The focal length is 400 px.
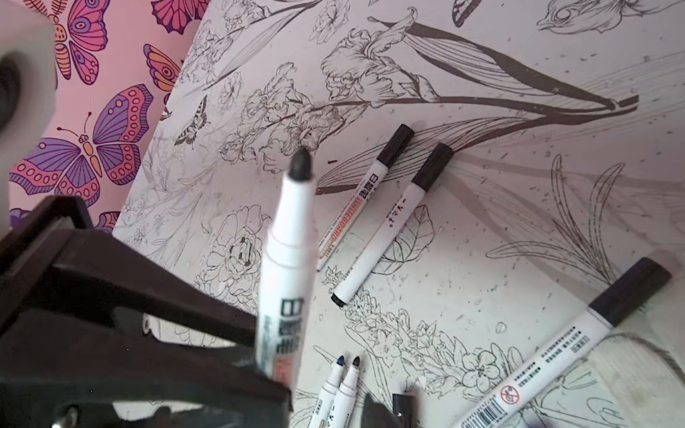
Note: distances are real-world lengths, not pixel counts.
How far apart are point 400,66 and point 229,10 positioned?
404 millimetres

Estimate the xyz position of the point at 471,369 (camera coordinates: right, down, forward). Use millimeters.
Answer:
(74, 87, 260)

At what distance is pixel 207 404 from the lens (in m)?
0.102

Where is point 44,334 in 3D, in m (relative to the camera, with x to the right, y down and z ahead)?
(-0.078, 0.029, 0.091)

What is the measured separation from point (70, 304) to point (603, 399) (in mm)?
245

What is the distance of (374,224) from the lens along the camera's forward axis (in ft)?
1.093

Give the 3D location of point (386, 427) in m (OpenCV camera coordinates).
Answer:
(0.008, 0.041, 0.087)

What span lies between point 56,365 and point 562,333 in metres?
0.232

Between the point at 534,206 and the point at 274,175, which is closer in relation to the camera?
the point at 534,206

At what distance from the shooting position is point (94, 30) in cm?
61.8

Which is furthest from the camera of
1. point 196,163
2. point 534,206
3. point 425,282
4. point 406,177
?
point 196,163

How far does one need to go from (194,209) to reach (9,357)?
0.431 meters

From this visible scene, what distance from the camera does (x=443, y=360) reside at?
0.886 feet

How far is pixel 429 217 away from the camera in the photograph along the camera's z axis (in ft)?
1.009

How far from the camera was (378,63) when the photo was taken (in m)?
0.391

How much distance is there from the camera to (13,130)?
0.246ft

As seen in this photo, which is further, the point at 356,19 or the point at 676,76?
the point at 356,19

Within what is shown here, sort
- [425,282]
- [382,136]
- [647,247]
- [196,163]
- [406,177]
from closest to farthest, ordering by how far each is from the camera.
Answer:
[647,247]
[425,282]
[406,177]
[382,136]
[196,163]

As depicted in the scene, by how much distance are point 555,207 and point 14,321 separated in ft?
0.900

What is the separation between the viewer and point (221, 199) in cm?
46.8

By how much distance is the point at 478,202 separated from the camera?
0.956 ft

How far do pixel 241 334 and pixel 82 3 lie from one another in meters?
0.733
